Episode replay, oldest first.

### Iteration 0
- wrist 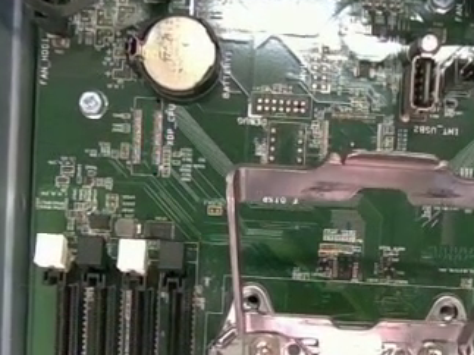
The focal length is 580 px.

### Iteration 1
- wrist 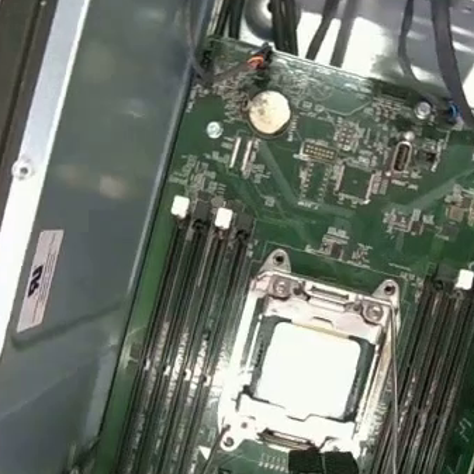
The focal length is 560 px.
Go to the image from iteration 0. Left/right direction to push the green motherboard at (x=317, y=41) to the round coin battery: left.
